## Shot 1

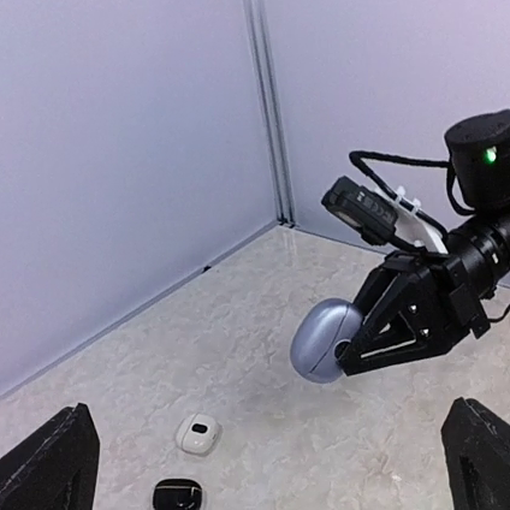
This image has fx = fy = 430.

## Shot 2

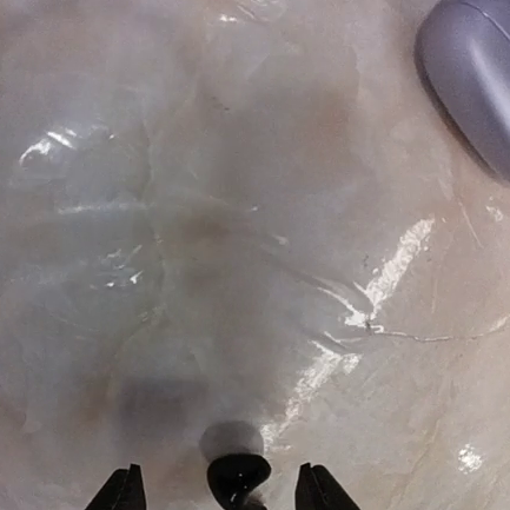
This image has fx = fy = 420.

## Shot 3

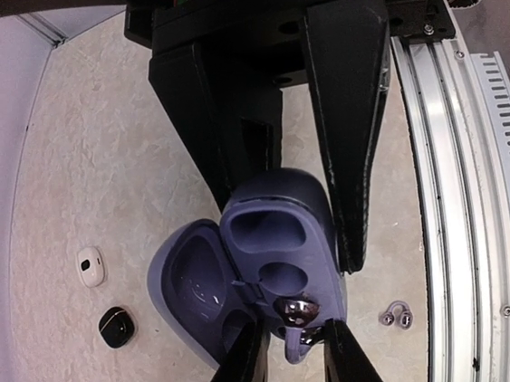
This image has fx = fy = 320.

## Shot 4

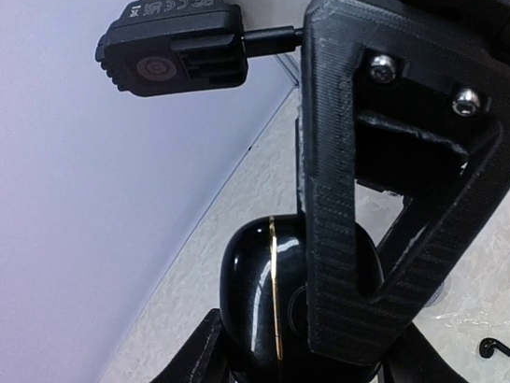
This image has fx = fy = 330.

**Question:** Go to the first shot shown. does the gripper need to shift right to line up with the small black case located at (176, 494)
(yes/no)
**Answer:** No

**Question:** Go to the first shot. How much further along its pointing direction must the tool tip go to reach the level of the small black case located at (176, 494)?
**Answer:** 6.0 inches or so.

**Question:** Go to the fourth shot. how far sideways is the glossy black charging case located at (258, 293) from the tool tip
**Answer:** Close to 0.4 inches to the left.

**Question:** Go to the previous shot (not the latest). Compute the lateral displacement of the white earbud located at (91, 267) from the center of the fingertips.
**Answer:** Roughly 10.2 inches to the left for the white earbud located at (91, 267).

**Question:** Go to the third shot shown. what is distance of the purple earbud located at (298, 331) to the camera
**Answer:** I'd estimate 3.4 inches.

